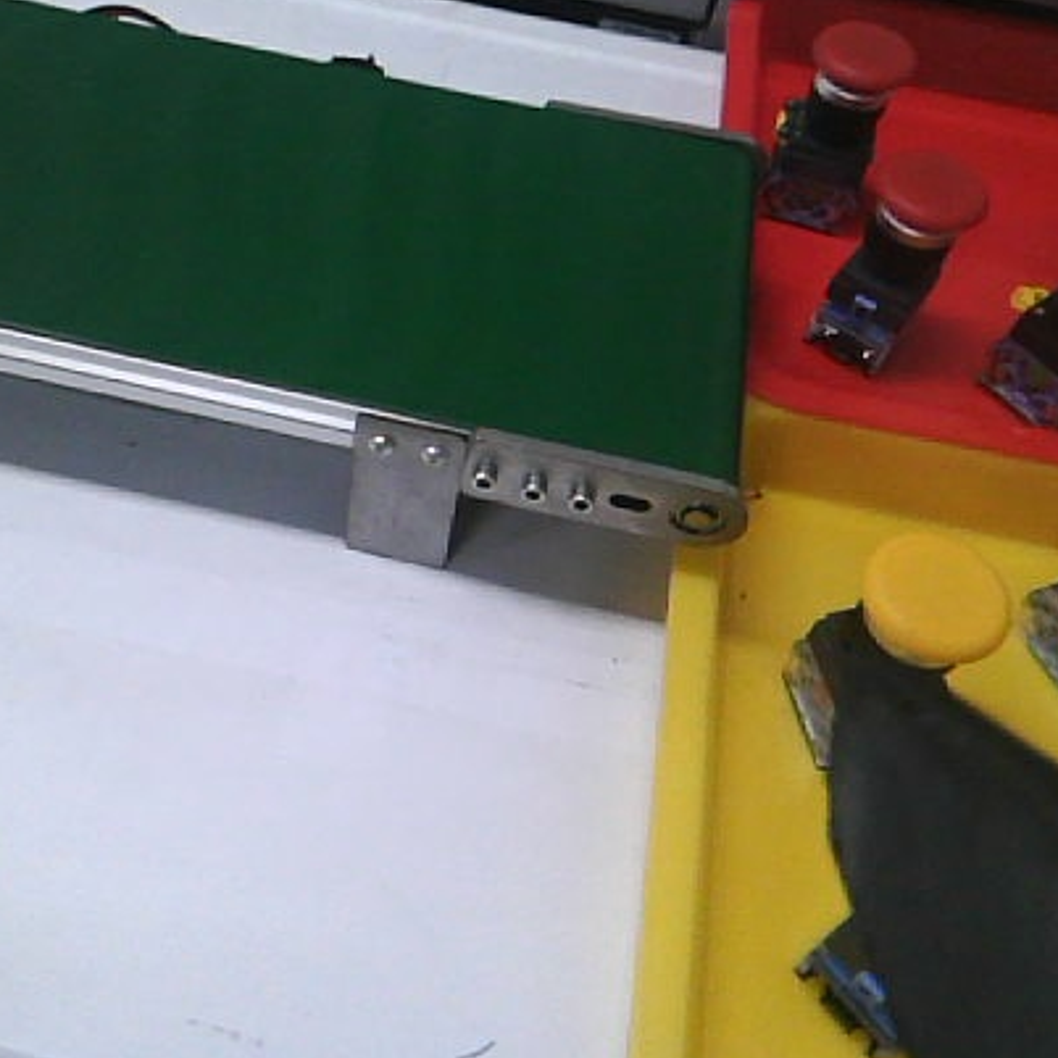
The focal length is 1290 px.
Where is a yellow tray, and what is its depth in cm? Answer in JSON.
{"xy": [740, 888], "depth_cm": 36.0}
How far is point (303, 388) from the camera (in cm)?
37.3
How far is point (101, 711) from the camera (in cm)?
38.2
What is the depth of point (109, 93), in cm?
44.6
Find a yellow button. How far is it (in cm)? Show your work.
Location: (932, 598)
Edges: (861, 600), (1006, 600)
Span in the image = 1006 - 861 = 145 px
True span ≈ 3.6 cm
Depth = focal length × true span / span in the image = 1290 × 3.6 / 145 = 32.0 cm
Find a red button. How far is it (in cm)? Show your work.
Location: (856, 53)
Edges: (814, 57), (914, 57)
Span in the image = 914 - 814 = 100 px
True span ≈ 3.5 cm
Depth = focal length × true span / span in the image = 1290 × 3.5 / 100 = 45.1 cm
